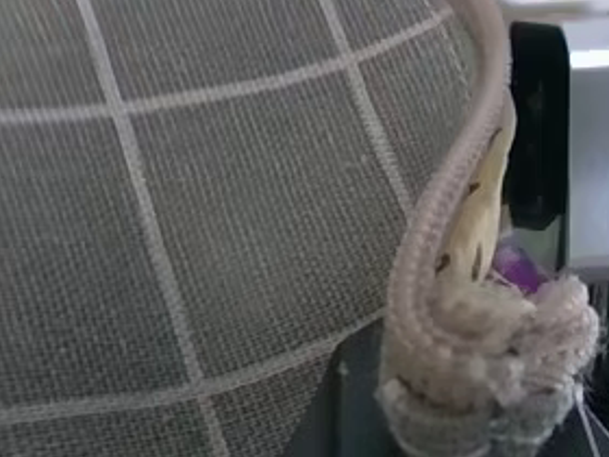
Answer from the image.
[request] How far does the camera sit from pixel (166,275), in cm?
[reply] 10.9
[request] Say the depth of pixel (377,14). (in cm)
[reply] 13.4
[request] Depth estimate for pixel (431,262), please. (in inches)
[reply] 2.8
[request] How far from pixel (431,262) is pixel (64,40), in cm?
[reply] 8.6
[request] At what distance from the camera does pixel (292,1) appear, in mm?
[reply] 137
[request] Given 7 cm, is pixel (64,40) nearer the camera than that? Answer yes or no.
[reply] no
